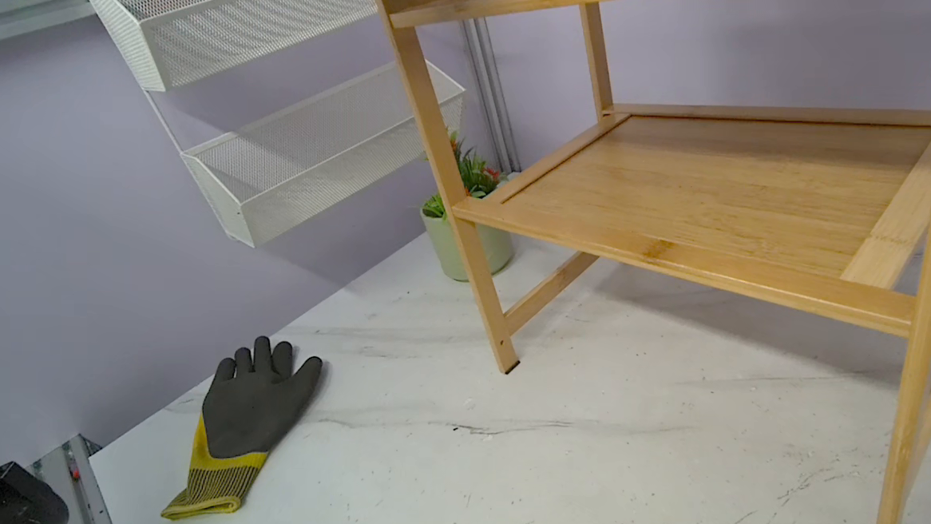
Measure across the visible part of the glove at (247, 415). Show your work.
True size ≈ 21.3 cm
Edge pixels: (198, 514), (285, 341)
Size in the image = √((285 - 198)² + (514 - 341)²) = 194 px
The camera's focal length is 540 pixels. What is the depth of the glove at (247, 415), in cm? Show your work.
Distance from the camera = focal length × true size / size in the image = 540 × 21.3 / 194 = 59.3 cm
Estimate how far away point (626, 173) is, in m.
0.433
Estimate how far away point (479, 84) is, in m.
0.942
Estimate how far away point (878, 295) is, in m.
0.248
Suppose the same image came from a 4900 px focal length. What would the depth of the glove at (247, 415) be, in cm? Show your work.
Distance from the camera = focal length × true size / size in the image = 4900 × 21.3 / 194 = 538.0 cm
